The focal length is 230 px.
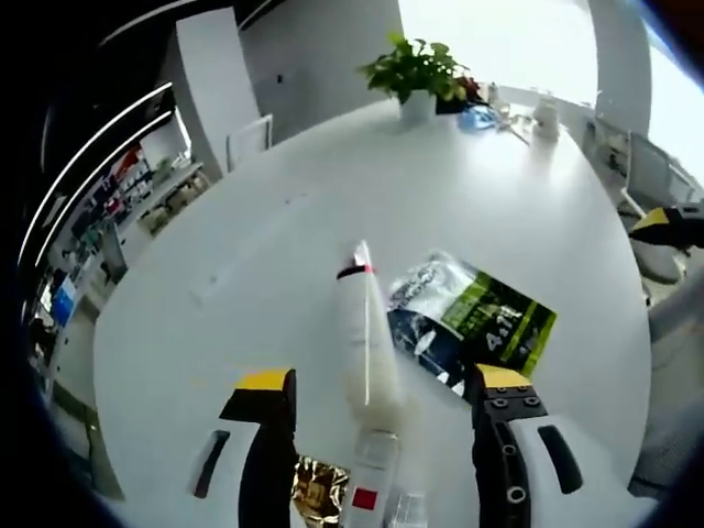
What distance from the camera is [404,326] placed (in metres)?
0.21

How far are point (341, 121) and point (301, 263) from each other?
92.9 centimetres

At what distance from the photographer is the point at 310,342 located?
0.21 metres

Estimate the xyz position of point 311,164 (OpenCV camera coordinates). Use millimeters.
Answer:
(-162, -275, 543)

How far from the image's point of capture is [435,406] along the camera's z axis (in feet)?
0.51

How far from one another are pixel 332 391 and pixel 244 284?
19.6 centimetres

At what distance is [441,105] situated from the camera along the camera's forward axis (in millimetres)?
733

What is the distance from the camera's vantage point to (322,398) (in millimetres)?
174

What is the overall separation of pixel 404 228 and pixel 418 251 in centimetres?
5.0

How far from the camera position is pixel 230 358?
21.0cm

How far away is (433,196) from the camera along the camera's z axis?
34.4 cm

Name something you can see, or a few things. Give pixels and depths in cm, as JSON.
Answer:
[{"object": "white table", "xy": [220, 286], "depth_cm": 29.2}, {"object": "white tube", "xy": [363, 341], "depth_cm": 16.5}, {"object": "green sachet", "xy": [484, 314], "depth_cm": 19.4}]

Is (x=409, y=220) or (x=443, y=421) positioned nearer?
(x=443, y=421)

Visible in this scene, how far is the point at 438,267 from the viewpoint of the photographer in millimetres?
243

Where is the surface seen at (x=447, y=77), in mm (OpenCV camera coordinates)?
(249, -664, 567)

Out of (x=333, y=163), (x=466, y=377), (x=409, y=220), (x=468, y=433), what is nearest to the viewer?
(x=468, y=433)

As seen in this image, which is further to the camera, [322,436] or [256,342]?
[256,342]

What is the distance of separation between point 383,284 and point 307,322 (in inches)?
3.49
